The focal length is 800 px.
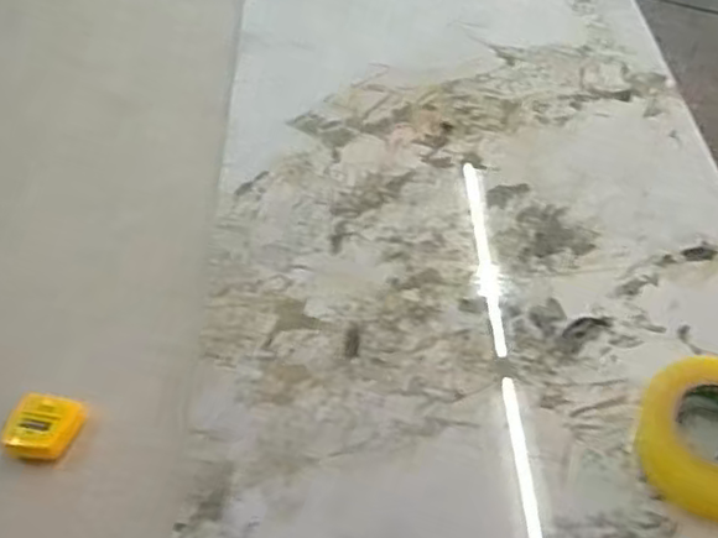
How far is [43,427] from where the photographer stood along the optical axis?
0.790m

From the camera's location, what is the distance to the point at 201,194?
1.023 m

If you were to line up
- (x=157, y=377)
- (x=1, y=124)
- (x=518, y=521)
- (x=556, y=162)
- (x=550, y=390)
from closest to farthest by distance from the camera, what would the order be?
(x=518, y=521)
(x=550, y=390)
(x=157, y=377)
(x=556, y=162)
(x=1, y=124)

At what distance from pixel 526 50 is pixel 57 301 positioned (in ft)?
2.261

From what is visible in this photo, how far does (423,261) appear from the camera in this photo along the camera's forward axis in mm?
883

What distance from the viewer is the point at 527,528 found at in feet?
2.216

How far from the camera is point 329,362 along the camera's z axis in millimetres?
812

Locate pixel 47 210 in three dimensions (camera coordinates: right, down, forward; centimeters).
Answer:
(-36.6, -7.3, 103.0)

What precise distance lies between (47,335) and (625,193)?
0.655m

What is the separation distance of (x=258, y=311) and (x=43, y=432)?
8.62 inches

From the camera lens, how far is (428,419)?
760mm

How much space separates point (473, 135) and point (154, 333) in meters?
0.445

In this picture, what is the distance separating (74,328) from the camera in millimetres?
903

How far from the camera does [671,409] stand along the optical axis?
0.681 m

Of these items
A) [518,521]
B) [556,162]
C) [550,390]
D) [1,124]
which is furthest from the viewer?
[1,124]

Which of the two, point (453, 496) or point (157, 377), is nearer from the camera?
point (453, 496)

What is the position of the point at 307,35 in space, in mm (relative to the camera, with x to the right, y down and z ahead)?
(-70, -342, 1173)

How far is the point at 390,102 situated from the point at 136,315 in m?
0.421

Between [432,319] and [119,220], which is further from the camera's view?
[119,220]

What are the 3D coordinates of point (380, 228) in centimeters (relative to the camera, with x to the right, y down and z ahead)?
(2.9, -4.8, 92.3)

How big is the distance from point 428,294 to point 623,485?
0.910 ft

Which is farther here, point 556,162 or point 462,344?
point 556,162

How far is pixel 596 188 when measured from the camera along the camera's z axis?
0.924 metres
